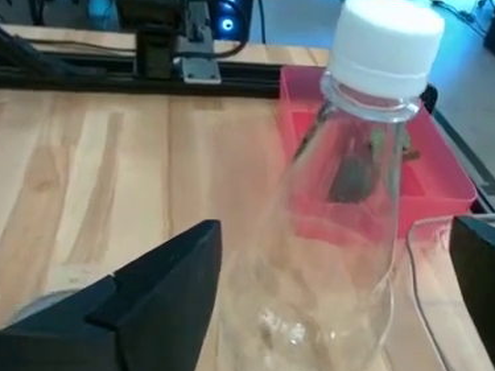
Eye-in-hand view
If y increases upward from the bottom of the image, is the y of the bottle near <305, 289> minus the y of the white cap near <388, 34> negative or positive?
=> negative
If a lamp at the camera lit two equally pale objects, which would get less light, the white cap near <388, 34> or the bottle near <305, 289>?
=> the bottle
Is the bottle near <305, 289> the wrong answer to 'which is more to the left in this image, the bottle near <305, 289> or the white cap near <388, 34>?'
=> no
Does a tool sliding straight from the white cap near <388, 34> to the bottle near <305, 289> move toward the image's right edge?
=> no
